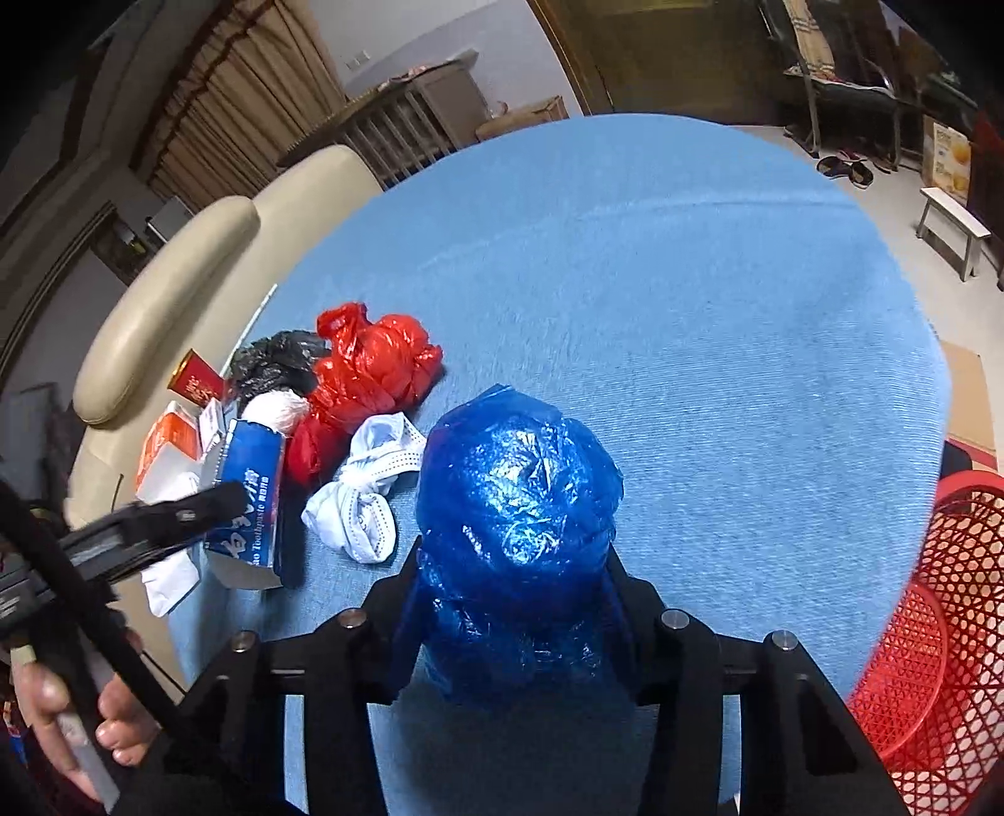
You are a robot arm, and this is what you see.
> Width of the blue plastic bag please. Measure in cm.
about 4.7 cm
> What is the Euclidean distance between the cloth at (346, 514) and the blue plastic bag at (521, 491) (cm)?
about 10.4 cm
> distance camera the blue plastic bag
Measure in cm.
about 9.1 cm
